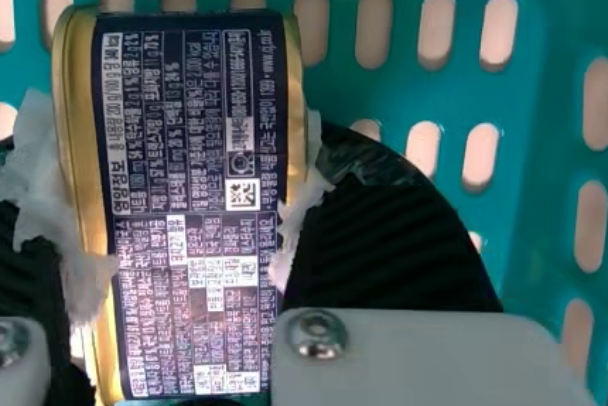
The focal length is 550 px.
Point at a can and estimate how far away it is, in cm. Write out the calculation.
Position in the image: (188, 211)
Opposite edges: (172, 14), (200, 394)
Apparent size = √((200 − 172)² + (394 − 14)²) = 381 px
True size ≈ 8.2 cm
Distance = focal length × true size / apparent size = 550 × 8.2 / 381 = 11.8 cm
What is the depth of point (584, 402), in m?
0.06
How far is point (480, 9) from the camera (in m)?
0.15
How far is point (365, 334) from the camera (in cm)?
6.9
